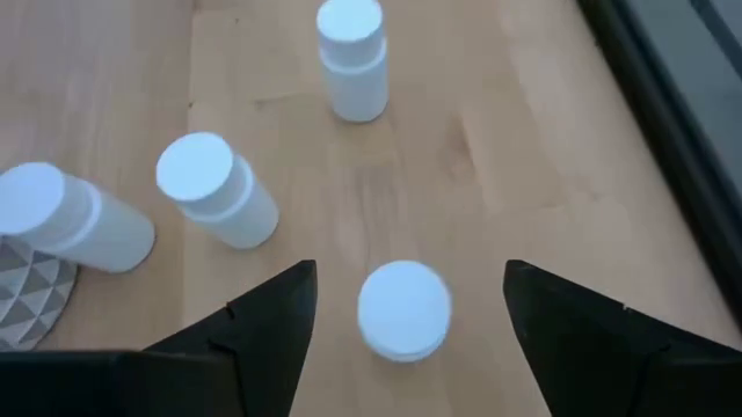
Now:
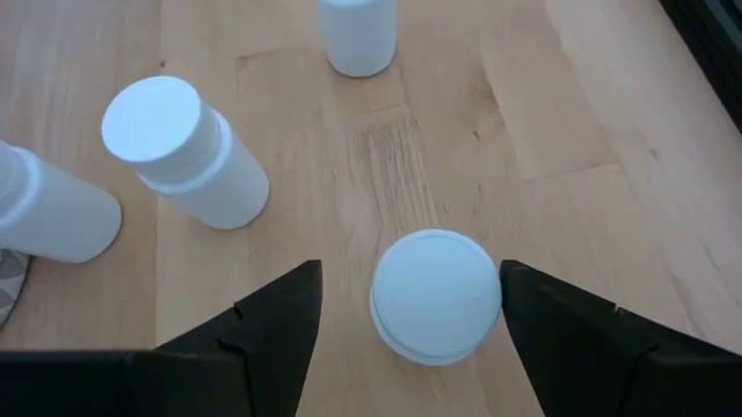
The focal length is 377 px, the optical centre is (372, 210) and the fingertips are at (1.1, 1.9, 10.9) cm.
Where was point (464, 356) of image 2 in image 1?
[427, 354]
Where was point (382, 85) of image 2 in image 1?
[375, 130]
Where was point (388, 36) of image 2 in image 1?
[381, 91]
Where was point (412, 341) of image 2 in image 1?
[383, 344]
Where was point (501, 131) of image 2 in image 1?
[472, 173]
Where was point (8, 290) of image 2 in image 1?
[63, 293]
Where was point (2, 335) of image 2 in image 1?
[55, 330]
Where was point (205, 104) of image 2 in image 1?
[236, 158]
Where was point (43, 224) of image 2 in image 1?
[100, 241]
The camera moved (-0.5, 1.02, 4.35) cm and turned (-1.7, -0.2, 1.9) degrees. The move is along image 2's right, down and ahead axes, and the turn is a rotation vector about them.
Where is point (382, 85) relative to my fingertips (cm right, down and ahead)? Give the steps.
Same point in image 1: (375, 130)
Lens distortion: small
Without the rotation = (375, 130) rotated by (1.7, 0.2, -1.9) degrees = (373, 118)
Shift in y = 118 − 85 = 33 px
Pixels from centre = 118 − 210 = -92 px
Depth = (focal length × move down − pixels from centre × move ahead) ÷ shift = (377 × 1.02 − (-92) × 4.35) ÷ 33 = (384.54 − (-400.2)) ÷ 33 = 784.74 ÷ 33 = 23.8 cm
Right of the camera = (x − centre x) × depth ÷ focal length = (382 − 372) × 23.8 ÷ 377 = 0.6 cm
Down from the camera = (y − centre y) × depth ÷ focal length = (85 − 210) × 23.8 ÷ 377 = -7.9 cm
Offset = (right, down, depth) − fingertips = (0.6, -7.9, 23.8) − (1.1, 1.9, 10.9) = (-0.5, -9.8, 12.9) cm
If I closed now, would that point be between the fingertips? no
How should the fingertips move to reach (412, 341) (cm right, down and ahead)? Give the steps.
Same point in image 1: (383, 344)
Lens distortion: small
Without the rotation = (383, 344) rotated by (1.7, 0.2, -1.9) degrees = (388, 331)
Shift in x = 388 − 412 = -24 px
Pixels from centre = 388 − 372 = 16 px
Depth = (focal length × move right − pixels from centre × move ahead) ÷ shift = (377 × (-0.5) − 16 × 4.35) ÷ (-24) = (-188.5 − 69.6) ÷ (-24) = -258.1 ÷ (-24) = 10.8 cm
Right of the camera = (x − centre x) × depth ÷ focal length = (412 − 372) × 10.8 ÷ 377 = 1.1 cm
Down from the camera = (y − centre y) × depth ÷ focal length = (341 − 210) × 10.8 ÷ 377 = 3.8 cm
Offset = (right, down, depth) − fingertips = (1.1, 3.8, 10.8) − (1.1, 1.9, 10.9) = (0.0, 1.9, -0.1) cm
If I closed now, would that point be between the fingertips? maybe
